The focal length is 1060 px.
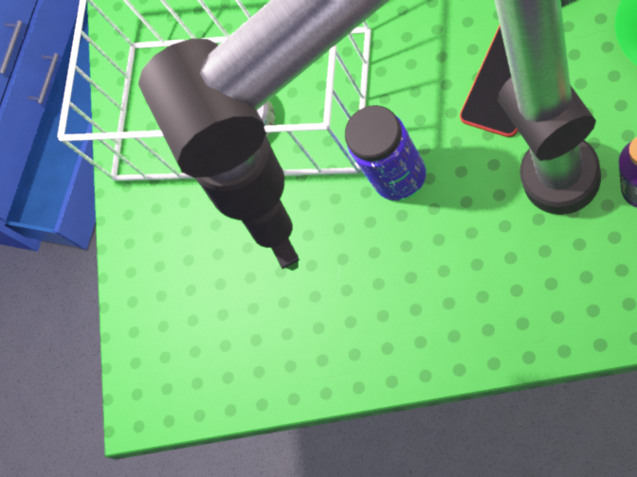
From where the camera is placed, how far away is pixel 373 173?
1.153 metres

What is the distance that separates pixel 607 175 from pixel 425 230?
0.699 feet

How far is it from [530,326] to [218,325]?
36.5 cm

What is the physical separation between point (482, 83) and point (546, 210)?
0.585ft

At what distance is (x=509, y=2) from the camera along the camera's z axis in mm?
791

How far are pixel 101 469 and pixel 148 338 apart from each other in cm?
100.2

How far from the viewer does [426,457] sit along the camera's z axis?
6.543 feet

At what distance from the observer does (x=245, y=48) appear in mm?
704

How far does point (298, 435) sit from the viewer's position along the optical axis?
6.828 feet

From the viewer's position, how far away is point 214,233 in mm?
1292

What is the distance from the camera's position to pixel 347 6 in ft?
2.253

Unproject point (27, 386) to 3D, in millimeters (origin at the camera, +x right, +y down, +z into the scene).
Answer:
(-625, 318, 2292)

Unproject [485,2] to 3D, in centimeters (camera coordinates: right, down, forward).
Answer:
(20.4, -28.8, 128.1)

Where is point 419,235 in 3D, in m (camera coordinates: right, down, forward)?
(0.116, -0.004, 1.214)

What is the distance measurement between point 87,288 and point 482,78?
4.329ft

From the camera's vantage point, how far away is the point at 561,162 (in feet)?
3.520

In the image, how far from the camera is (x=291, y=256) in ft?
2.978
